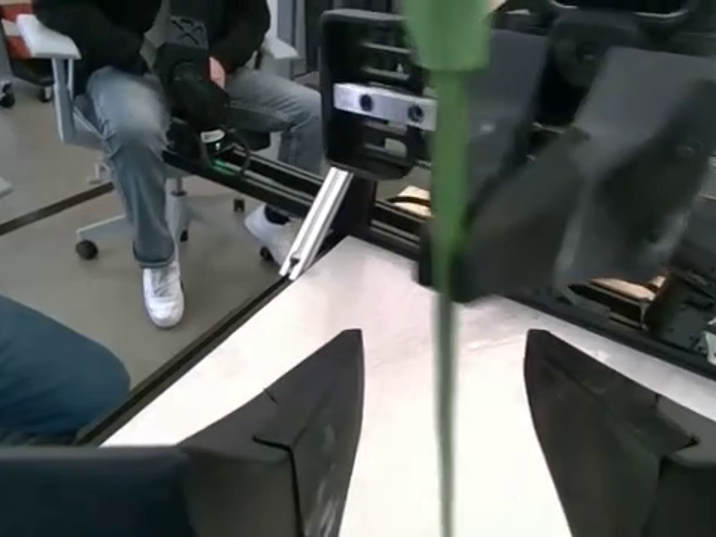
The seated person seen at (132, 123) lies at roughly one hundred twenty-six centimetres from the camera.
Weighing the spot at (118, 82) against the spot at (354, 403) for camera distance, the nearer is the spot at (354, 403).
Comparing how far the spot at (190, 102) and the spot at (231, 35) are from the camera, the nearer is the spot at (190, 102).
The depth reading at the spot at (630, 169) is eleven centimetres.
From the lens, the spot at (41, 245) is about one hundred seventy-eight centimetres away.
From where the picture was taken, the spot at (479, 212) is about ten centimetres away.
